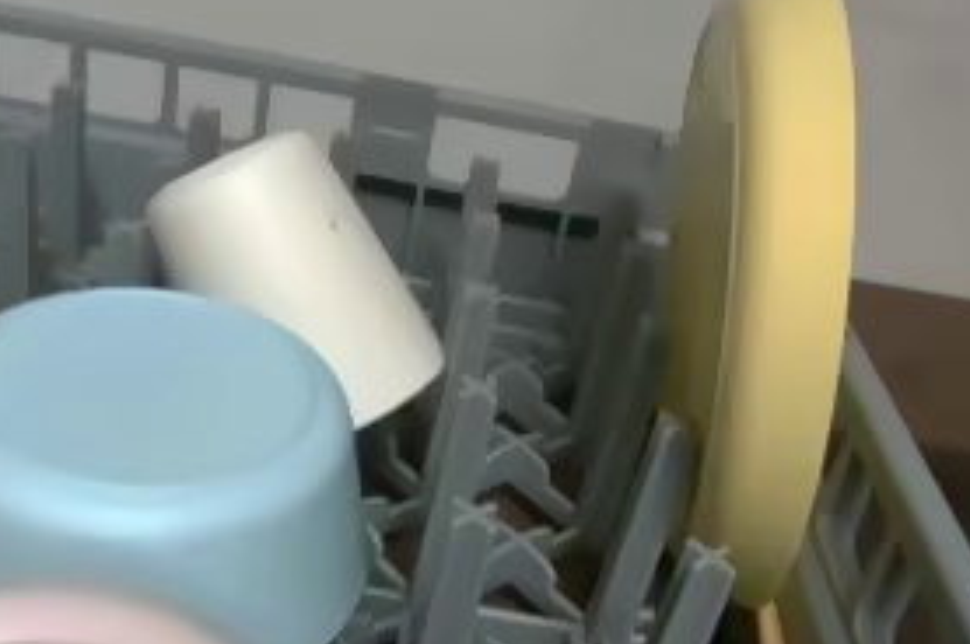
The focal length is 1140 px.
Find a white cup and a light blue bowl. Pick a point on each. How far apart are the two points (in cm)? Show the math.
White cup: pixel (271, 246), depth ~ 32.9 cm
Light blue bowl: pixel (131, 463), depth ~ 23.8 cm
Gap in the image plane ~ 6.0 cm
Depth gap = 32.9 - 23.8 = 9.1 cm
Distance = sqrt(gap in the image plane**2 + depth gap**2) = sqrt(6.0**2 + 9.1**2) = 10.9 cm
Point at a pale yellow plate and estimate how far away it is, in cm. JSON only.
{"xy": [768, 138], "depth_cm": 25.3}
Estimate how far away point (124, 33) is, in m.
0.47
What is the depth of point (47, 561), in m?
0.23
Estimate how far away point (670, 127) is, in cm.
58.2
